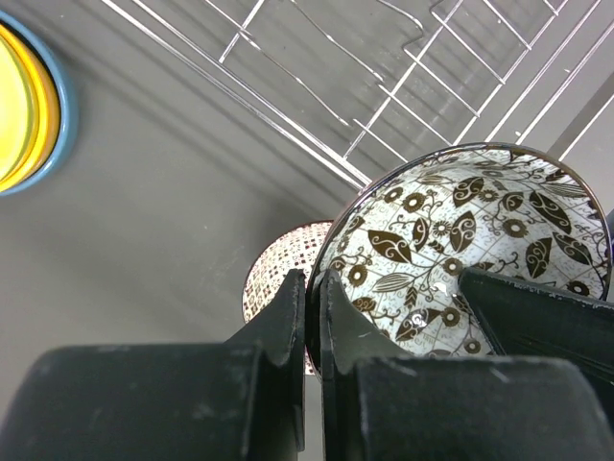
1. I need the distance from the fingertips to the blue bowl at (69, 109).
about 202 mm
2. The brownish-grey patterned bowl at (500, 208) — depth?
about 164 mm
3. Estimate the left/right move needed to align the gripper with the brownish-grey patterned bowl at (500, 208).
right 82 mm
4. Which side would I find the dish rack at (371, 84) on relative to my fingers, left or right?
right
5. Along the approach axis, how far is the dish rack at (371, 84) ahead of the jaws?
about 191 mm
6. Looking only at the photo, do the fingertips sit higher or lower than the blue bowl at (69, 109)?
lower
